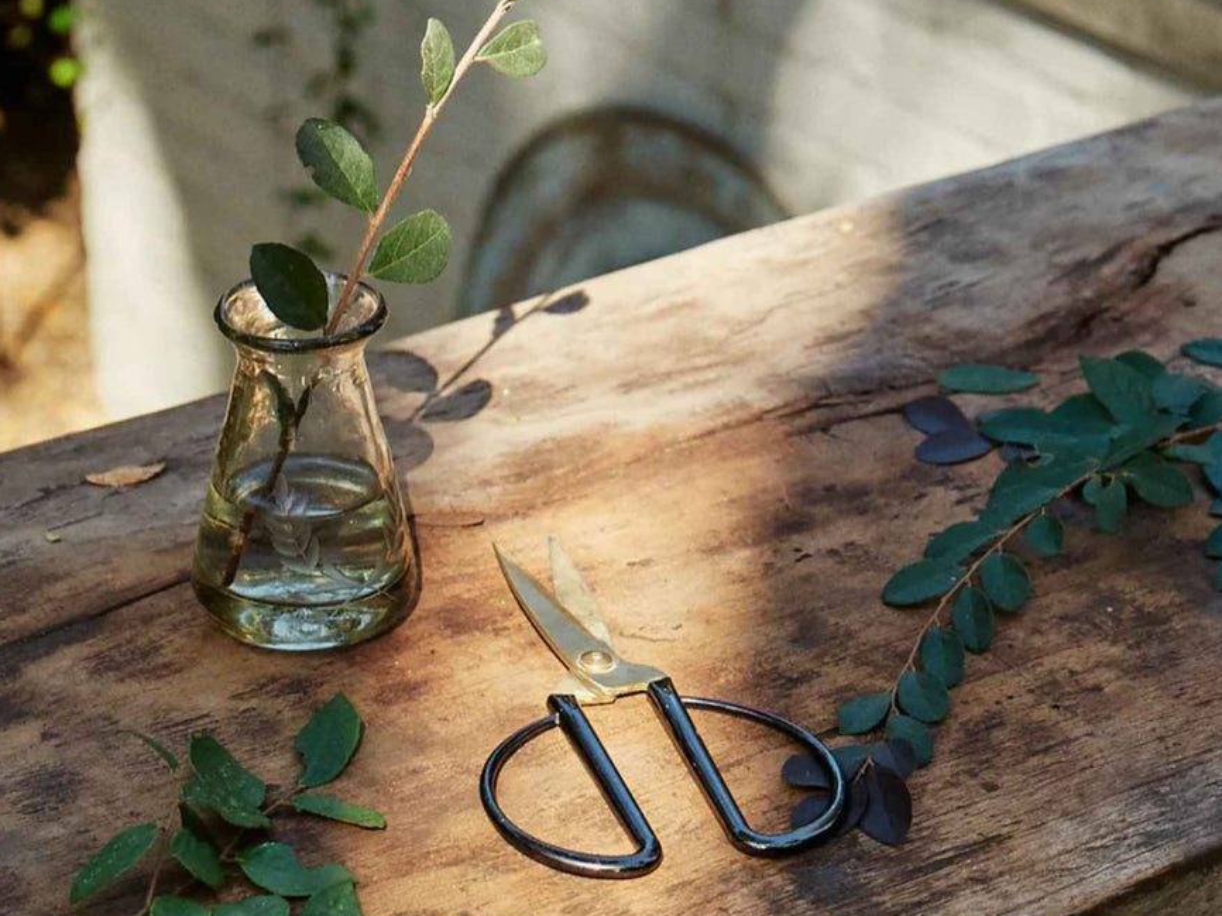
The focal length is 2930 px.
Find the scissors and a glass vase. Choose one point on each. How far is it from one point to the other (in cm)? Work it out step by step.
Scissors: at (608, 685), depth ≈ 85.4 cm
Glass vase: at (304, 486), depth ≈ 87.3 cm
Offset across the image ≈ 10.7 cm
Depth offset = 87.3 - 85.4 = 1.9 cm
Distance = √(offset across the image² + depth offset²) = √(10.7² + 1.9²) = 10.9 cm
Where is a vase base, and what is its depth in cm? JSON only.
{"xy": [311, 614], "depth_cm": 87.4}
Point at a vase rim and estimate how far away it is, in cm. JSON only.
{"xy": [315, 339], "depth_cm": 84.0}
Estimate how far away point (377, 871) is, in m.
0.796
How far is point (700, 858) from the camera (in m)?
0.801
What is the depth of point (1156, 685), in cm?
86.5
